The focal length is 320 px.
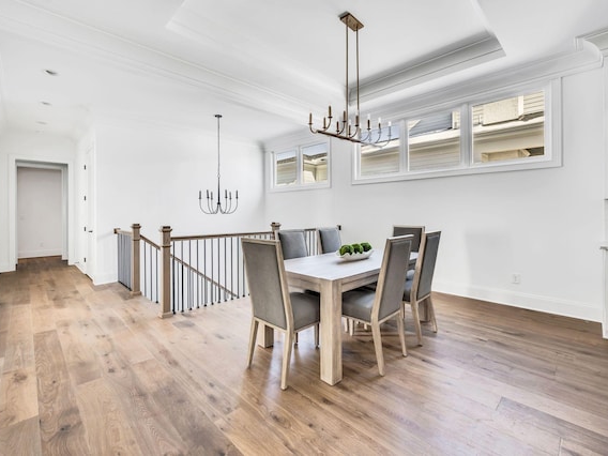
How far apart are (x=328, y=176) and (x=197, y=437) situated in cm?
470

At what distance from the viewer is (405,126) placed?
15.5 ft

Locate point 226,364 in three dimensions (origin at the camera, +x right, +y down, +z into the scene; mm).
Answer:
(-596, 1043, 2387)

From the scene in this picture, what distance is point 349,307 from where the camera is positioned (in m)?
2.45

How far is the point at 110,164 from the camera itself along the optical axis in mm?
4823

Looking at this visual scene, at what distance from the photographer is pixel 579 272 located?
11.2ft

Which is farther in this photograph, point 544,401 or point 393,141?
point 393,141

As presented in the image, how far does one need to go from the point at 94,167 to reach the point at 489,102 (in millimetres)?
5614

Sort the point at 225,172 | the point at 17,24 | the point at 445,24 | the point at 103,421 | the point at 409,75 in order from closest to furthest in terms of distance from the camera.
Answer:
the point at 103,421 → the point at 17,24 → the point at 445,24 → the point at 409,75 → the point at 225,172

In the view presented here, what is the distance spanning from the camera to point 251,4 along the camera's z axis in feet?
8.89

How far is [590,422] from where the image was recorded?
178 centimetres

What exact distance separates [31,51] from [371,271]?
3.73 metres

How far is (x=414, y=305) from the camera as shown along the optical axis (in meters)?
2.80

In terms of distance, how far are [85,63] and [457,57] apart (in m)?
3.98

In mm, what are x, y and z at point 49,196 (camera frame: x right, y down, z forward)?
(-6220, -770, 7470)

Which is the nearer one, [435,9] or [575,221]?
[435,9]

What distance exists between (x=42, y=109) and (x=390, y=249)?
5340mm

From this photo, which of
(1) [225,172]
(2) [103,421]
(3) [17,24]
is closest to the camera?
(2) [103,421]

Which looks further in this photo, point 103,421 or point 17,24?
point 17,24

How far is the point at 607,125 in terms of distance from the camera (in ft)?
9.53

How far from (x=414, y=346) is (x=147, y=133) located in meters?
5.08

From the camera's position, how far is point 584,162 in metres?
3.34

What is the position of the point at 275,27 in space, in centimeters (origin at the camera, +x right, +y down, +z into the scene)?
(-28, -194, 305)
